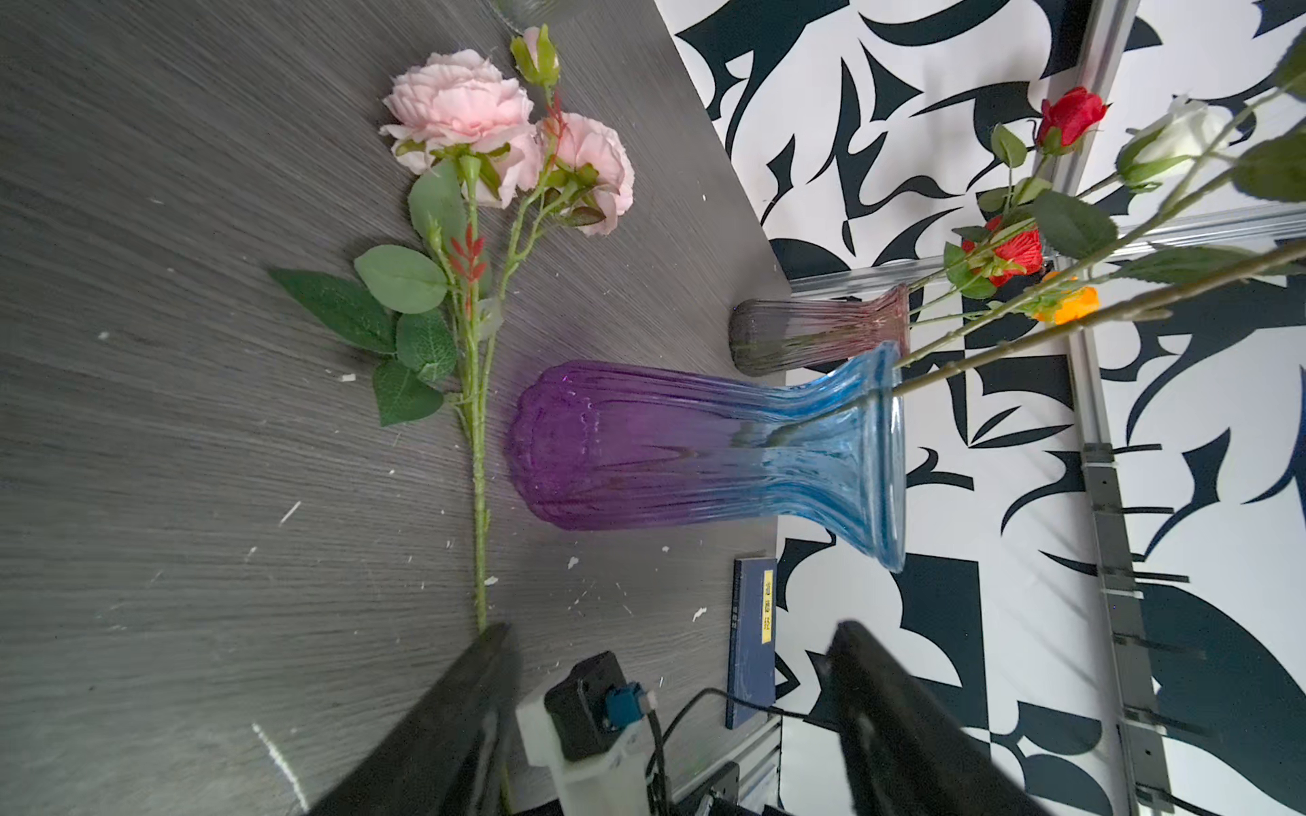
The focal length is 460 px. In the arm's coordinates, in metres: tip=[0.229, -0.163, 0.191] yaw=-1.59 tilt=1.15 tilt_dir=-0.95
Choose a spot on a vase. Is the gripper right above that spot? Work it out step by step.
Vase: pixel (632, 446)
Going straight down, the gripper lands at: (260, 556)
Error right in the image ≈ 0.129 m
Error up in the image ≈ 0.040 m
Image right, in the arm's axes = (cos(yaw), sin(yaw)) = (cos(-1.59), sin(-1.59)) = (-0.019, -1.000)
Image up, in the arm's axes = (-sin(yaw), cos(yaw)) = (1.000, -0.019)
Move = error right × image right + error up × image up = 0.129 × (-0.019, -1.000) + 0.040 × (1.000, -0.019) = (0.038, -0.130) m
New position = tip + move = (0.229, -0.163) + (0.038, -0.130) = (0.267, -0.293) m
Length of the move = √(0.038² + (-0.130)²) = 0.135 m
Lined up (within 0.02 m)? 0.135 ≥ 0.02, so no
